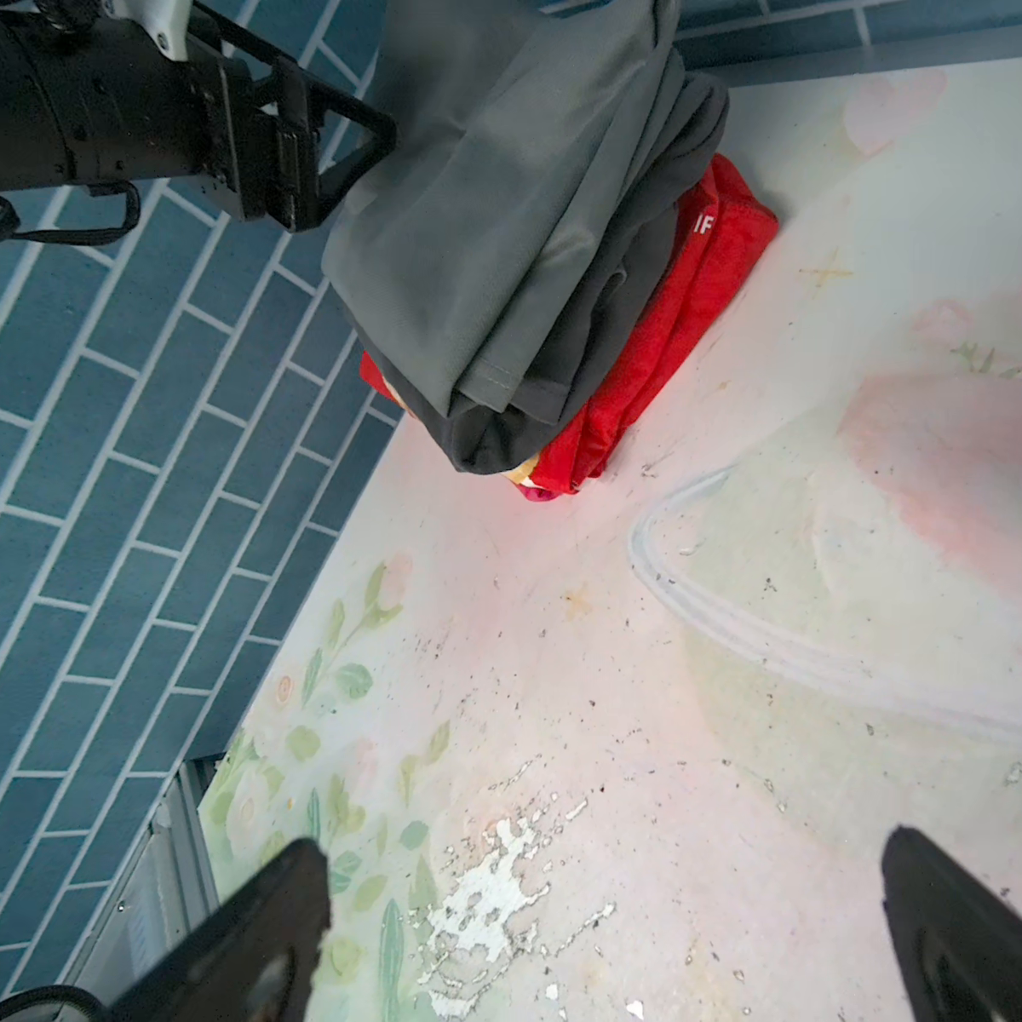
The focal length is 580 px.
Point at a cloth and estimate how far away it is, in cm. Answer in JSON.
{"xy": [726, 225], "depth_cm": 31.9}
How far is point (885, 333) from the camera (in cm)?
28.1
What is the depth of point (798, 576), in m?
0.27
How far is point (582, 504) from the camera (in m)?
0.37
